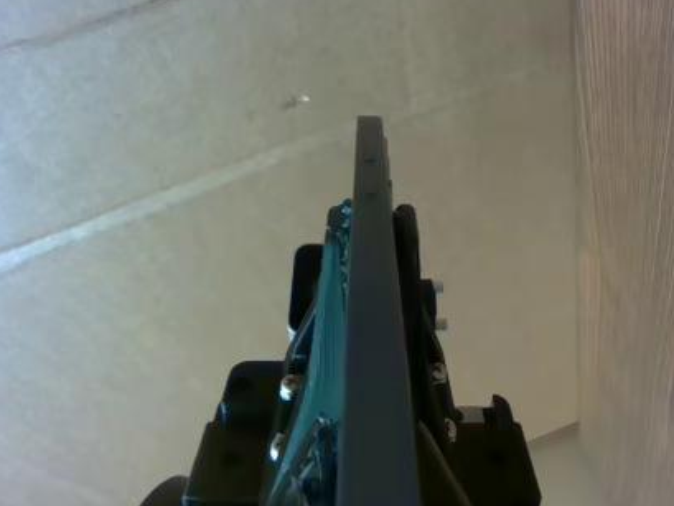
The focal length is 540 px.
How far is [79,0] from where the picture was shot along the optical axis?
1.110 ft

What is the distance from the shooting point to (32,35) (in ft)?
1.13

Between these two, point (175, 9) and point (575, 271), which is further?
point (575, 271)

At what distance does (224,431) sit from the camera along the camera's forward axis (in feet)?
0.56

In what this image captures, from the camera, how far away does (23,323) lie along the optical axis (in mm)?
492

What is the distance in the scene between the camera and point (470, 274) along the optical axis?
573 mm

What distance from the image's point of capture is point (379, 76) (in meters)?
0.41

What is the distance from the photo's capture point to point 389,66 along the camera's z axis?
1.327 feet

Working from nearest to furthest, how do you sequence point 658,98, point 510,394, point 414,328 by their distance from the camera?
point 414,328 → point 658,98 → point 510,394

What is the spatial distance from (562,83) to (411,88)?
5.37 inches

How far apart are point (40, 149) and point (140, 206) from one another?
0.08m

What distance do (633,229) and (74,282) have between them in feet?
1.57

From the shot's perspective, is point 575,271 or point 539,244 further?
point 575,271

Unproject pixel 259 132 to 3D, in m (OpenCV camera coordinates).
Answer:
(-0.059, -0.093, 0.420)

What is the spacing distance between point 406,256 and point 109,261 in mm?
410

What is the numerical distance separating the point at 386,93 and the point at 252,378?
300mm

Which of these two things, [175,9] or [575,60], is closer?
[175,9]

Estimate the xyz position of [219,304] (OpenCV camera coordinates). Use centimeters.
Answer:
(-11.1, 4.9, 52.8)

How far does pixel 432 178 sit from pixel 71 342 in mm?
366

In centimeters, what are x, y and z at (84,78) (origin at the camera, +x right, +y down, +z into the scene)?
(-16.6, -11.6, 36.8)

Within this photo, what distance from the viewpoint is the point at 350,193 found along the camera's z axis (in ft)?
1.56

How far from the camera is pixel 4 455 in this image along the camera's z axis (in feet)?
1.99

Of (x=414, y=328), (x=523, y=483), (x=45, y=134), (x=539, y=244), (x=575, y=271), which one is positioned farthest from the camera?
(x=575, y=271)
